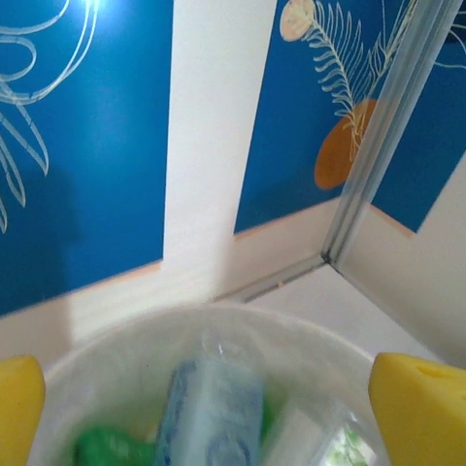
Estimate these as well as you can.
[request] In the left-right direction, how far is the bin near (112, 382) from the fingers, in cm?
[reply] left by 6.6 centimeters
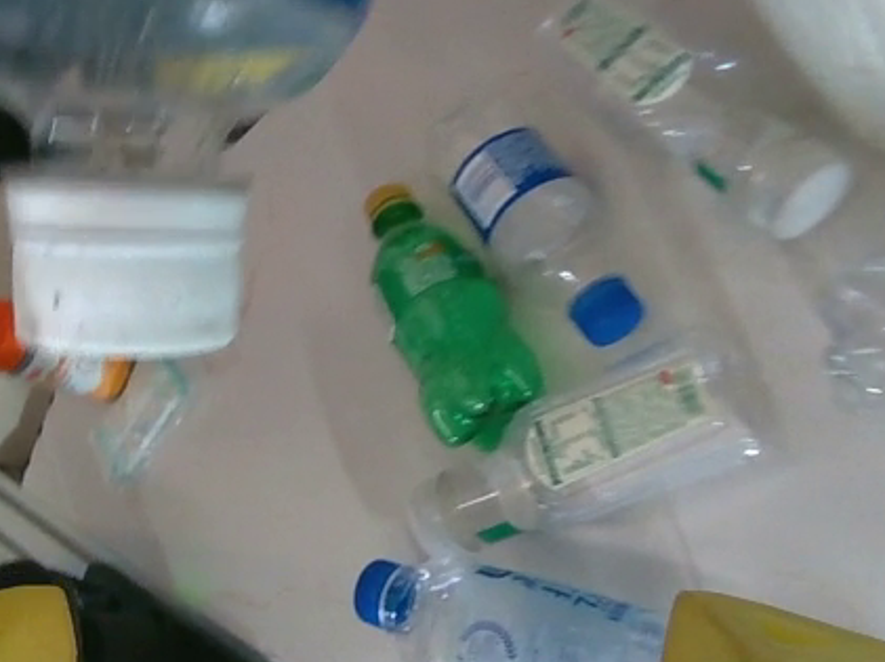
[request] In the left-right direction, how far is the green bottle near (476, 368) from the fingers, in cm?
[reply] right by 5.1 centimeters
